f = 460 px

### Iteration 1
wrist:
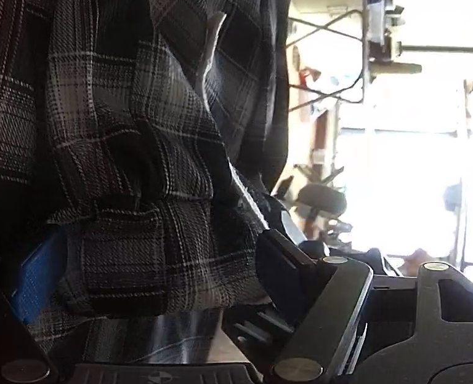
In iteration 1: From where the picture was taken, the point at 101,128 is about 15 cm away.
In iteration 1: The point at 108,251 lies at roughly 16 cm from the camera.

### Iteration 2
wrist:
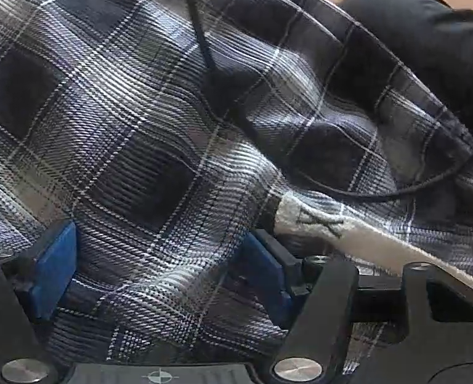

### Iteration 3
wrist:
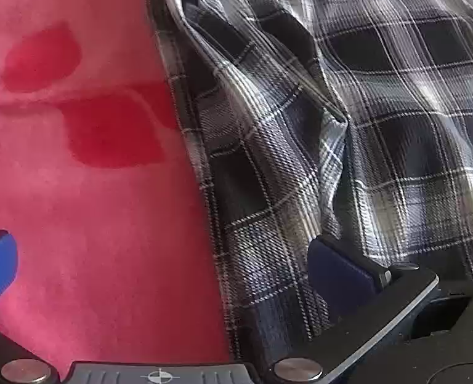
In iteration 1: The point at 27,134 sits 14 cm from the camera.

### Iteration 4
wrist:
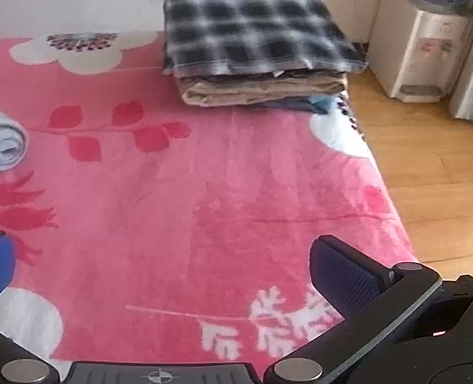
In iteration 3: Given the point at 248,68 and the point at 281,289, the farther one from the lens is the point at 248,68.
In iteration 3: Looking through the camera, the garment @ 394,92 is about 22 cm away.
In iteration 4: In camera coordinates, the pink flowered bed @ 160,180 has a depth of 51 cm.
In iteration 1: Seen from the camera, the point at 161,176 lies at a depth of 17 cm.
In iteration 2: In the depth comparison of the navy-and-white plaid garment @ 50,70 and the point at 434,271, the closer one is the point at 434,271.
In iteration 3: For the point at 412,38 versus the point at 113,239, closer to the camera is the point at 113,239.
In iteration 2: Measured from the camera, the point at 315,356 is 7 cm away.
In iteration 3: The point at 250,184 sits 19 cm from the camera.
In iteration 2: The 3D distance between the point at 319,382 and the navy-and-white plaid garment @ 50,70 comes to 15 cm.
